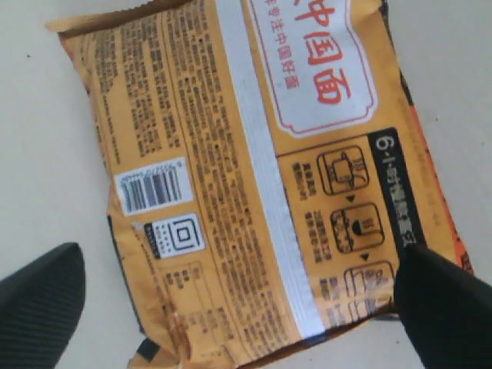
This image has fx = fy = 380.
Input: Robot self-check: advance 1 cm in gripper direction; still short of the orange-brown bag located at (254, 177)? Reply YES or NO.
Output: YES.
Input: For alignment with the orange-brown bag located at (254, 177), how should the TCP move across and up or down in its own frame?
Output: Right: 0.4 cm; up: 2.2 cm.
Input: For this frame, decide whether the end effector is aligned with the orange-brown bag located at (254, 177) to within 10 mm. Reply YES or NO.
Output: NO.
